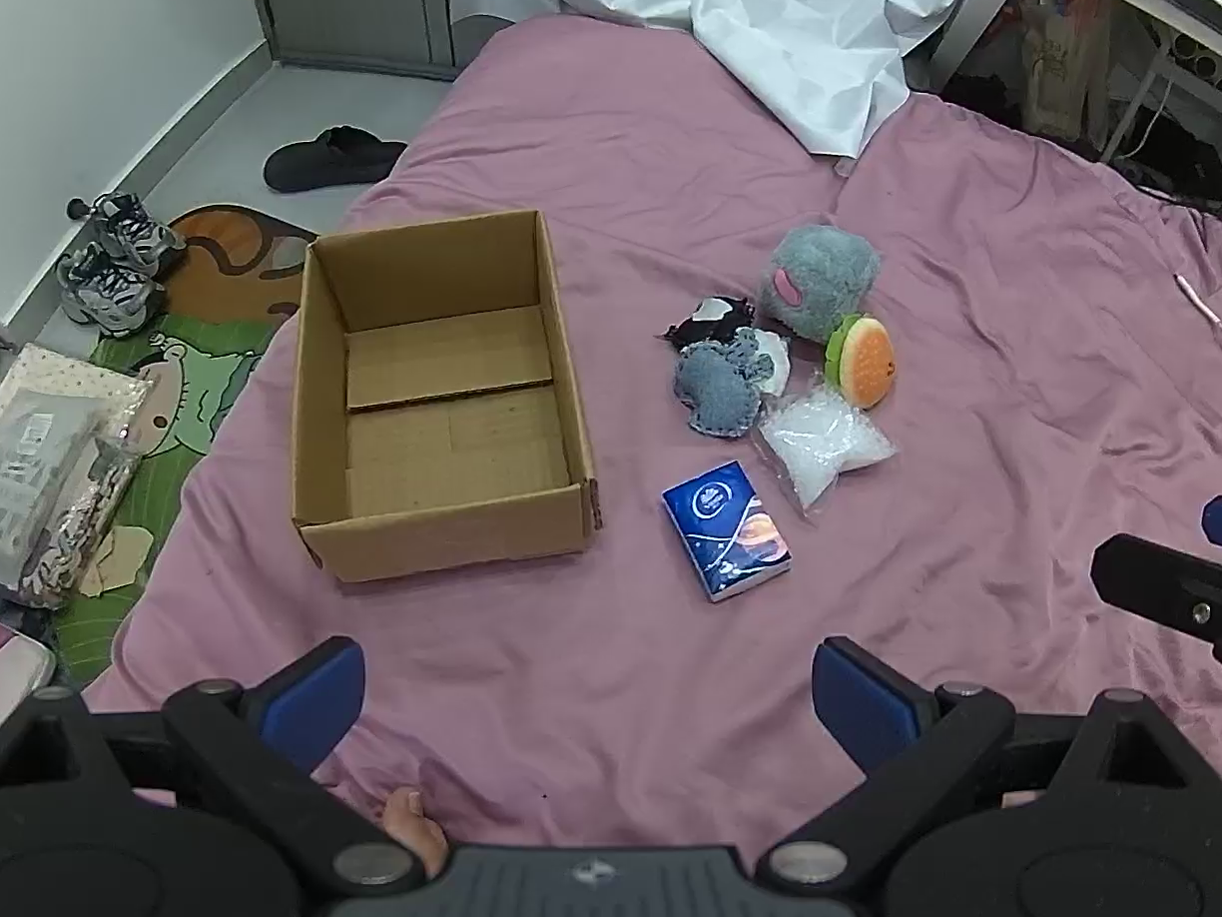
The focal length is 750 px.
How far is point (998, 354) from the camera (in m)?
0.51
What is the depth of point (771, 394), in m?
0.47
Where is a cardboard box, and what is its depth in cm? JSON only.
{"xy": [440, 439], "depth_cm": 48.2}
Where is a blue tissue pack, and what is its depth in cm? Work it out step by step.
Position in the image: (729, 533)
Edge pixels: (701, 474), (754, 585)
Apparent span = √((754 - 701)² + (585 - 474)²) = 123 px
True span ≈ 7.5 cm
Distance from the camera = focal length × true span / apparent span = 750 × 7.5 / 123 = 45.7 cm
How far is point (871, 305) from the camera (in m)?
0.52
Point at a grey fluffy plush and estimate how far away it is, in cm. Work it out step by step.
Position in the image: (718, 376)
Edge pixels: (711, 342), (742, 435)
Apparent span = √((742 - 711)² + (435 - 342)²) = 98 px
True span ≈ 6.3 cm
Distance from the camera = focal length × true span / apparent span = 750 × 6.3 / 98 = 48.2 cm
